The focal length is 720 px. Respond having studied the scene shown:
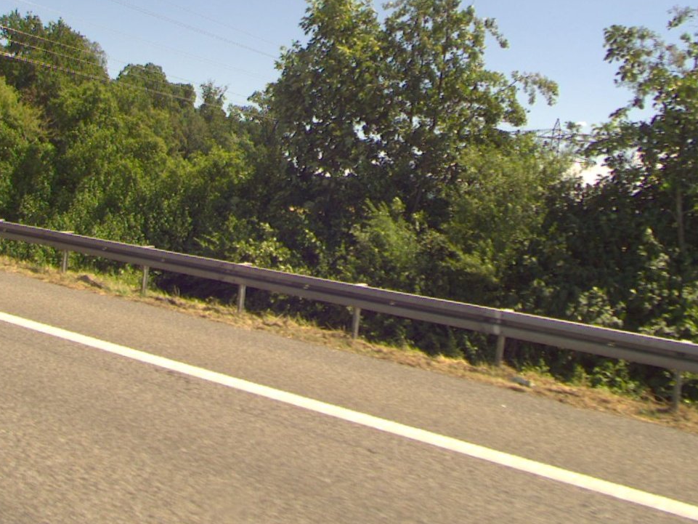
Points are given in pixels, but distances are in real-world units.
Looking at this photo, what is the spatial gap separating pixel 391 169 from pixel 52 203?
905 cm

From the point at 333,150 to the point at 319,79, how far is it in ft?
4.59

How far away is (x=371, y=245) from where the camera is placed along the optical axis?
39.2 ft

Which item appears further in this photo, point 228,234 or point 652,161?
point 228,234

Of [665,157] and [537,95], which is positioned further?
[537,95]

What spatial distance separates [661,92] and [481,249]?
11.4ft

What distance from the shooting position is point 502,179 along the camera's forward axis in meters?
12.0

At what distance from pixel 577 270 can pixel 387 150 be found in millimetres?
4019

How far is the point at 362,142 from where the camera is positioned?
13344 millimetres

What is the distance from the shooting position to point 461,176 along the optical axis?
38.7 ft

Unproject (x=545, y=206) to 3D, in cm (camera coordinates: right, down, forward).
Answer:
(297, -83, 1123)

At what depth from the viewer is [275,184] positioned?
15329 millimetres

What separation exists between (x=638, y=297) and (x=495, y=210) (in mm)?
2433

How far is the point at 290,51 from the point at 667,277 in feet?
25.3

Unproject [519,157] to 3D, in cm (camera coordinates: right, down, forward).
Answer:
(280, -168, 1211)

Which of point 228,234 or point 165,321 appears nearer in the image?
point 165,321

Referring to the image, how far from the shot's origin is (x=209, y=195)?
1586 cm

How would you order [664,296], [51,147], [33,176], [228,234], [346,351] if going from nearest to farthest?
1. [346,351]
2. [664,296]
3. [228,234]
4. [33,176]
5. [51,147]

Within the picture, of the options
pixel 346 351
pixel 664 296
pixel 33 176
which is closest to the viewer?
pixel 346 351

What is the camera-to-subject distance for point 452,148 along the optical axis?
12824 millimetres

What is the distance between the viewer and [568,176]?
13.0 metres

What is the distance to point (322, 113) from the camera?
14.8 metres

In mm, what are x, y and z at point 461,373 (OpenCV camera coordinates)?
(1315, 1256, 8750)
